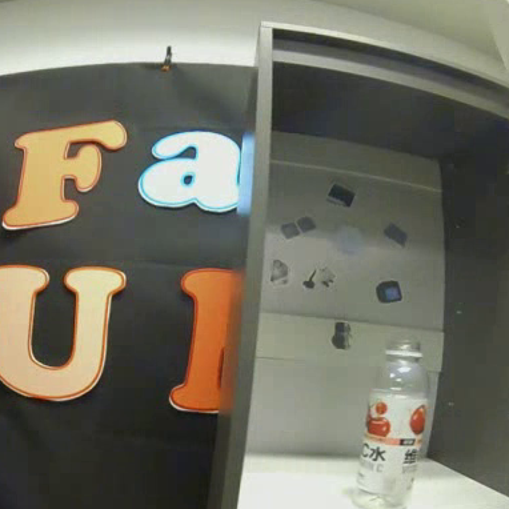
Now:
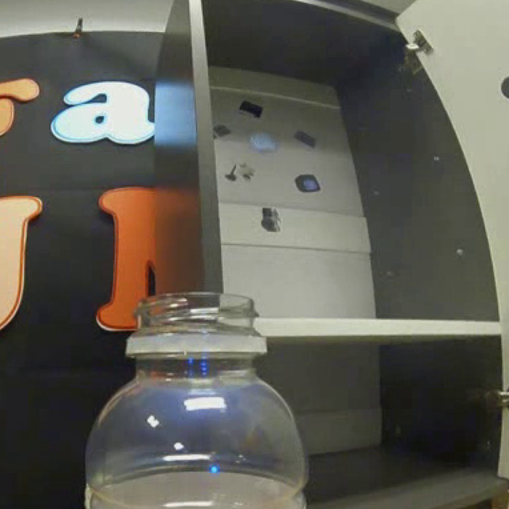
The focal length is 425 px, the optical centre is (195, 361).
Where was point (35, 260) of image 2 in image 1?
[117, 334]
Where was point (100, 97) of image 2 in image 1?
[189, 151]
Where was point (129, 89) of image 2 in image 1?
[220, 143]
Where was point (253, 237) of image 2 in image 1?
[320, 355]
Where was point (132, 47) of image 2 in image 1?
[224, 86]
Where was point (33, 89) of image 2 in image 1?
[121, 136]
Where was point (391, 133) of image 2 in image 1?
[484, 247]
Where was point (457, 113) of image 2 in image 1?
out of view
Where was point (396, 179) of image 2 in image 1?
[478, 303]
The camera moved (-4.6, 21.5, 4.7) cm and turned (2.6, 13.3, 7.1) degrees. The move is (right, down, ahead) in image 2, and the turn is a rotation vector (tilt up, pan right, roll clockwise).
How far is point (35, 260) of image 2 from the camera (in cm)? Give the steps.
Match in image 1: (117, 334)
Lens distortion: too large to triangulate
Depth by eye ≈ 72.2 cm
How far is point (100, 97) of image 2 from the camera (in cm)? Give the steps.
Match in image 1: (189, 151)
Lens distortion: too large to triangulate
Depth by eye ≈ 78.3 cm
